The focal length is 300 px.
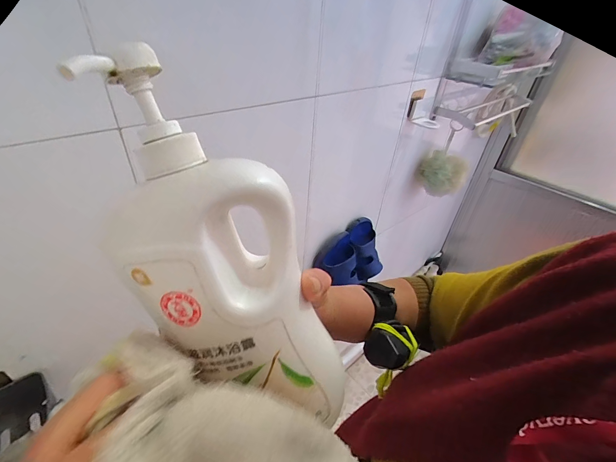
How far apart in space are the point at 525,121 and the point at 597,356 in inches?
51.27

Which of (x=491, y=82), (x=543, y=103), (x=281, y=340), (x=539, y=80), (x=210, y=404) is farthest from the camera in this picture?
(x=543, y=103)

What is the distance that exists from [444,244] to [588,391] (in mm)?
1501

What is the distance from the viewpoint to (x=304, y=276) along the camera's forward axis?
0.673 ft

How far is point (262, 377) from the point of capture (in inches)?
7.47

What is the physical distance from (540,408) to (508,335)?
2.13 inches

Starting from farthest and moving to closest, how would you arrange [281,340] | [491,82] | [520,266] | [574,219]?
[574,219] → [491,82] → [520,266] → [281,340]

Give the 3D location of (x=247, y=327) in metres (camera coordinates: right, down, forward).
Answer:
(-0.036, 0.057, 0.177)

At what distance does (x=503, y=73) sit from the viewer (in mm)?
776

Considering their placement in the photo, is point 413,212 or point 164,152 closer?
point 164,152

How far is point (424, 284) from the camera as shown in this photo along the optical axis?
392 millimetres

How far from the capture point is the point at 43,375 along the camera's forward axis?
0.394 m

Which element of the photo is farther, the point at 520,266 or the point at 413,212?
the point at 413,212

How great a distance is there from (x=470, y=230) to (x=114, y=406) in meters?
1.621

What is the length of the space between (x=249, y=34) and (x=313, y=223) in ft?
2.697

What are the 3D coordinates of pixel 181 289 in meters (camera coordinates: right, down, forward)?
(-0.070, 0.032, 0.165)

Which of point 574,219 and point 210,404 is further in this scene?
point 574,219

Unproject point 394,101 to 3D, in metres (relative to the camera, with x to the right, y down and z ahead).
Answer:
(0.226, -0.337, 0.783)

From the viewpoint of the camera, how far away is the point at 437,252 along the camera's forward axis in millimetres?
1593

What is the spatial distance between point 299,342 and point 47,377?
40.9 centimetres

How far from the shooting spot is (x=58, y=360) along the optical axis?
40.0 cm

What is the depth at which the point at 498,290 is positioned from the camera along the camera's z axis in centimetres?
27.2

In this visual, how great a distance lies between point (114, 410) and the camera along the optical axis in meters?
0.128
